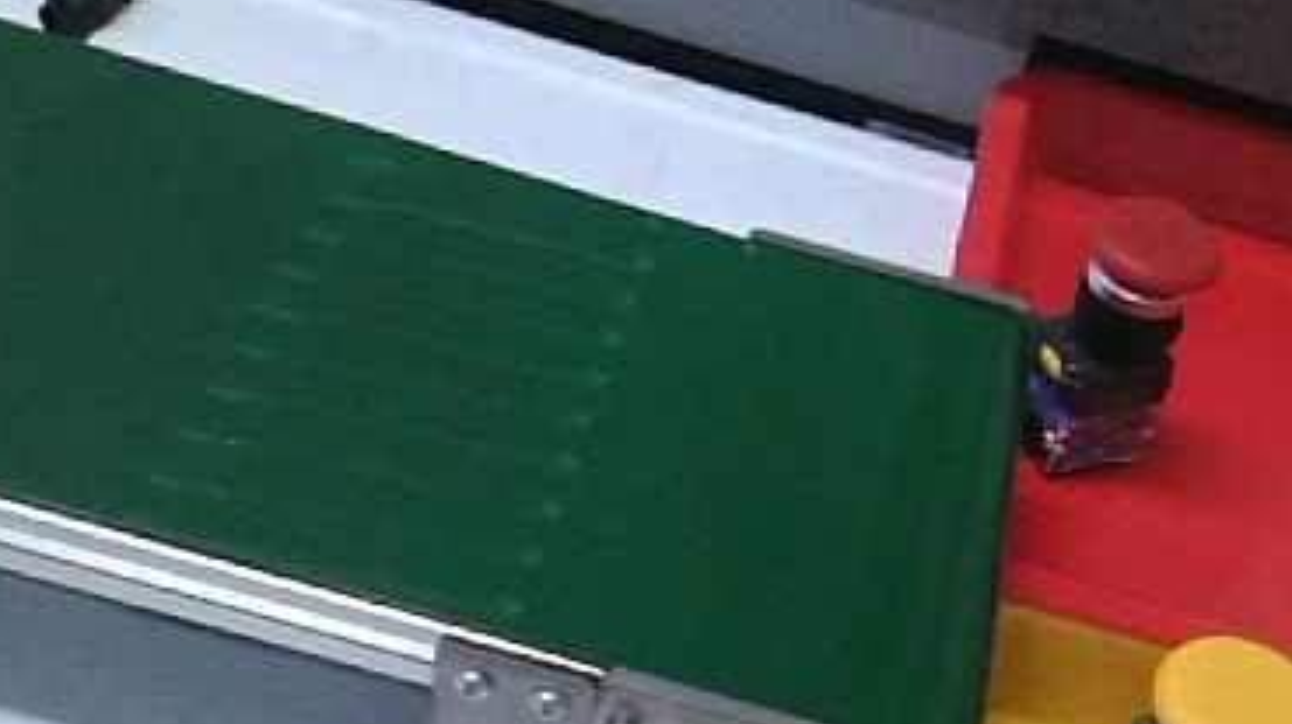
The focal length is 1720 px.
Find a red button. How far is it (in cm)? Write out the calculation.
Location: (1153, 246)
Edges: (1094, 246), (1220, 246)
Apparent span = 1220 − 1094 = 126 px
Actual span ≈ 3.5 cm
Depth = focal length × actual span ÷ apparent span = 1720 × 3.5 ÷ 126 = 47.8 cm
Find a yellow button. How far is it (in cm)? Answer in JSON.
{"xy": [1241, 715], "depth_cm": 35.4}
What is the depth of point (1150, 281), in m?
0.46
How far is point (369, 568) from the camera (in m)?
0.35
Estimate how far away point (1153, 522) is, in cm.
50.0
